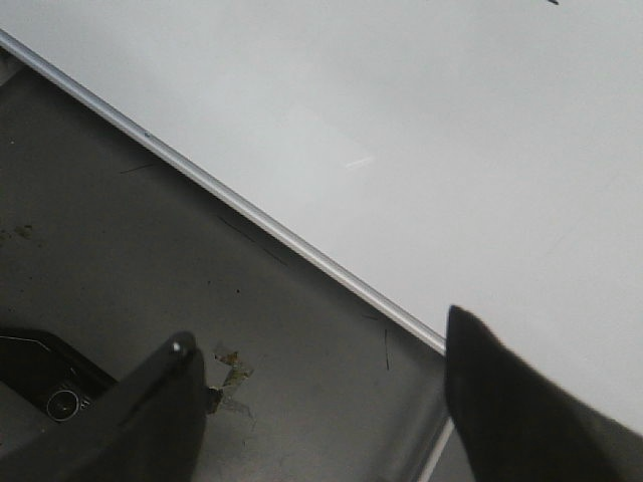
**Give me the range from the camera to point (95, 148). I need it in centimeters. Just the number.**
118.9

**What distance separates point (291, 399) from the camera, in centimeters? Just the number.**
108.9

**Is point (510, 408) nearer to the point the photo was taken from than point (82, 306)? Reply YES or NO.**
YES

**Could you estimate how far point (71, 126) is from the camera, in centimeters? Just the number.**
119.2

